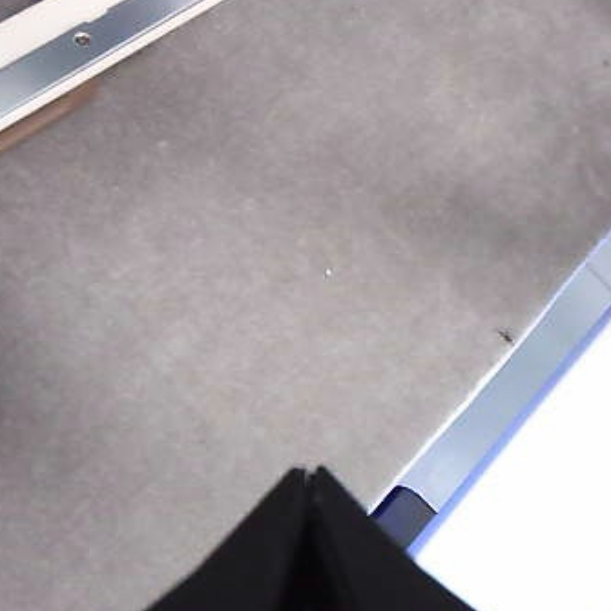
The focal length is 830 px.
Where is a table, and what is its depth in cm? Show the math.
Pixel: (166, 309)
Edge pixels: (86, 103), (417, 450)
Size in the image = sqrt((417 - 86)^2 + (450 - 103)^2) = 480 px
True size ≈ 23.0 cm
Distance = focal length * true size / size in the image = 830 * 23.0 / 480 = 39.8 cm
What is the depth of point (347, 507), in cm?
11.4
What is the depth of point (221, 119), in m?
0.420
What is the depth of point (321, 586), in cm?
10.7
